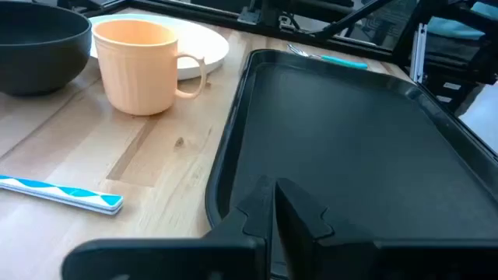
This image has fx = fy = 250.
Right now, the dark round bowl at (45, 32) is 15.1 inches from the gripper tips.
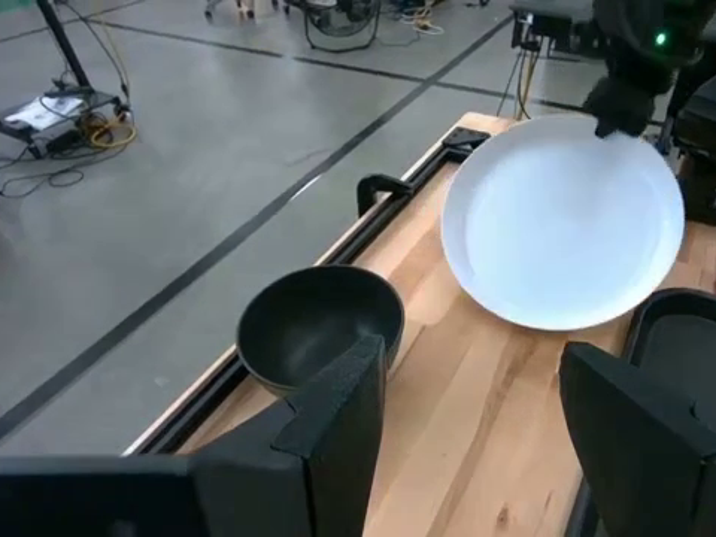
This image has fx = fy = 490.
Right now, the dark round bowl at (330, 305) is 15.8 inches from the gripper tips.
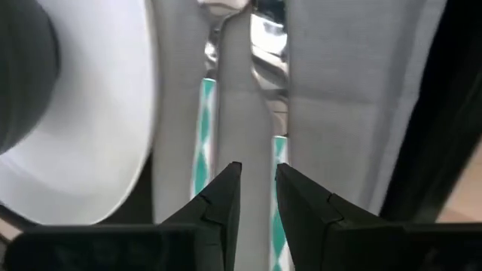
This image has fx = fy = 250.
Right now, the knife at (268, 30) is 2.5 inches from the gripper tips.
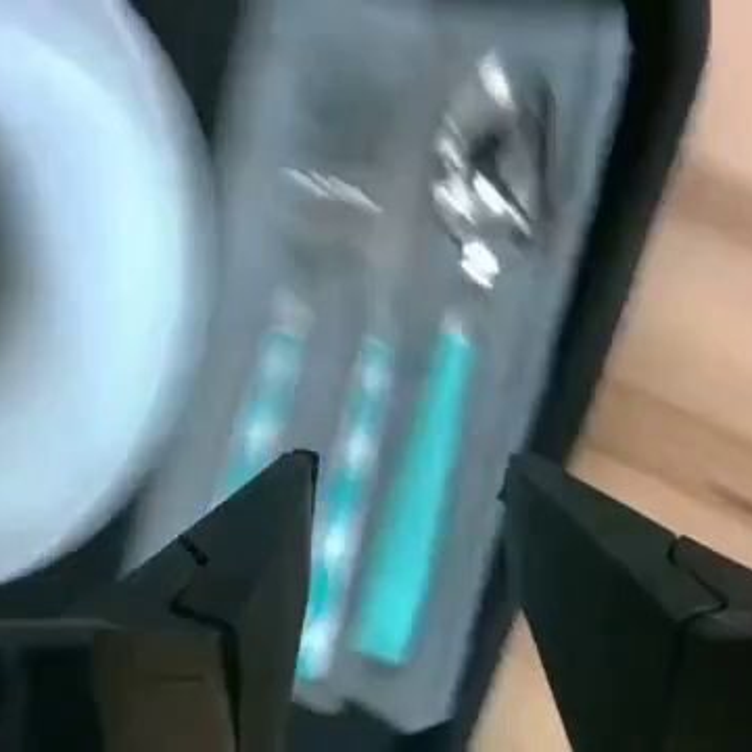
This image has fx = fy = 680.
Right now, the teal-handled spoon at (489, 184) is 5.0 inches from the gripper tips.
